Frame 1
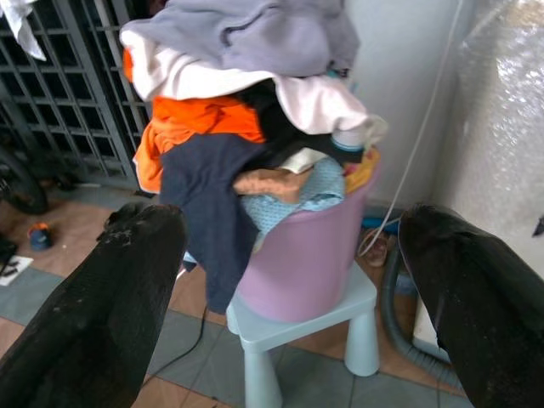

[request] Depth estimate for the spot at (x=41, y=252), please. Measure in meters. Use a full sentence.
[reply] The camera is separated from the spot at (x=41, y=252) by 1.260 metres.
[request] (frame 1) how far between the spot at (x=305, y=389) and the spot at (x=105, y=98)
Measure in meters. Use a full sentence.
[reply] As the crow flies, the spot at (x=305, y=389) to the spot at (x=105, y=98) is 1.184 metres.
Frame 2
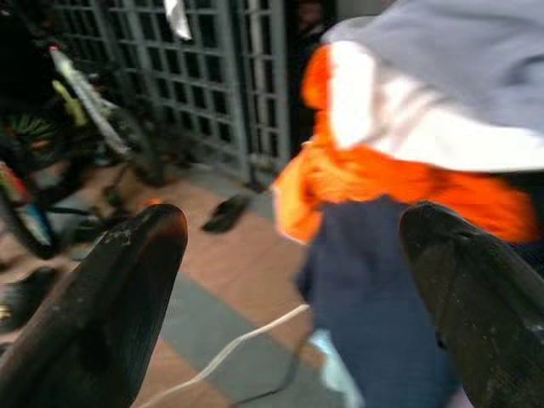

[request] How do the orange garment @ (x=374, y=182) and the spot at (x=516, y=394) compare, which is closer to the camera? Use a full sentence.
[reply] Comparing how far the orange garment @ (x=374, y=182) and the spot at (x=516, y=394) are from the camera, the nearer is the spot at (x=516, y=394).
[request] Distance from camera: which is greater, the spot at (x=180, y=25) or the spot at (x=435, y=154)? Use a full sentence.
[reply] When the spot at (x=180, y=25) and the spot at (x=435, y=154) are compared by camera distance, the farther is the spot at (x=180, y=25).
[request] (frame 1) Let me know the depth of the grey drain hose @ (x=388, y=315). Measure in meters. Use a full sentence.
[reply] In camera coordinates, the grey drain hose @ (x=388, y=315) has a depth of 0.933 metres.
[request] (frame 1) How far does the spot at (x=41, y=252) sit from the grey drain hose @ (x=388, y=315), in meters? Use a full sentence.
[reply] The 3D distance between the grey drain hose @ (x=388, y=315) and the spot at (x=41, y=252) comes to 1.219 metres.
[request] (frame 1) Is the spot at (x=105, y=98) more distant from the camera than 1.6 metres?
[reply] No
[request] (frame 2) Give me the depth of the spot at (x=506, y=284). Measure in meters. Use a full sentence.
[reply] From the lens, the spot at (x=506, y=284) is about 0.064 metres away.
